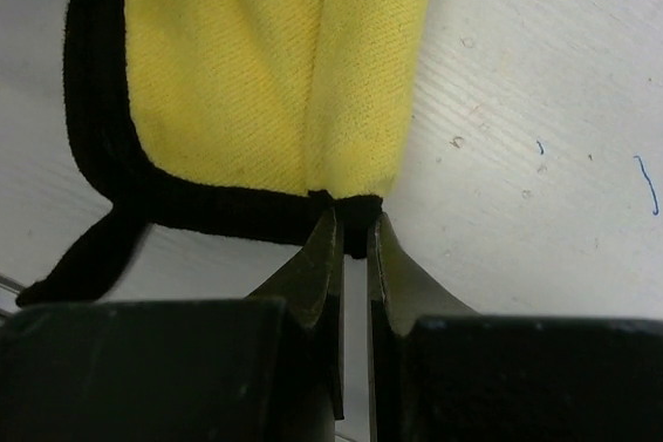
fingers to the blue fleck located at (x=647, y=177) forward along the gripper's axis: 2.5 centimeters
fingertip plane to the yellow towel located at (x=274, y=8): 5.2 centimeters
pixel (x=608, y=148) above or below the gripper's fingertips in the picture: above
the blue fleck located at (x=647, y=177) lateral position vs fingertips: right by 10.9 centimeters
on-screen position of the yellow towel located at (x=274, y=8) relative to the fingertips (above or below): above
